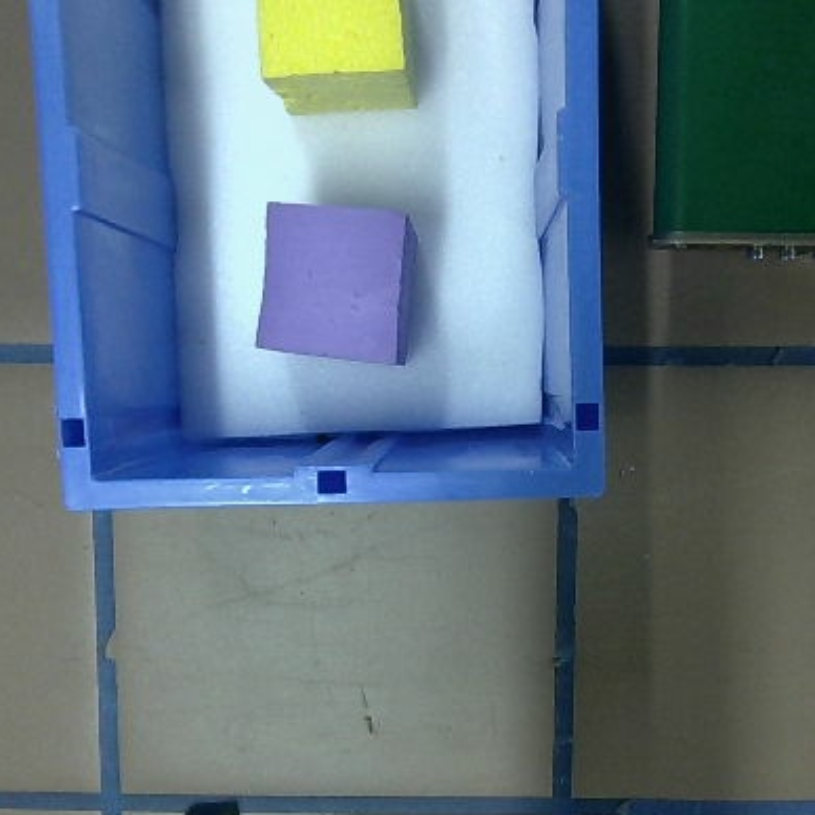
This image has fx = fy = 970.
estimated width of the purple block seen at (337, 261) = 59 millimeters.
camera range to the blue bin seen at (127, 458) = 392 millimeters.
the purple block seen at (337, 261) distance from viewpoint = 394 millimeters.
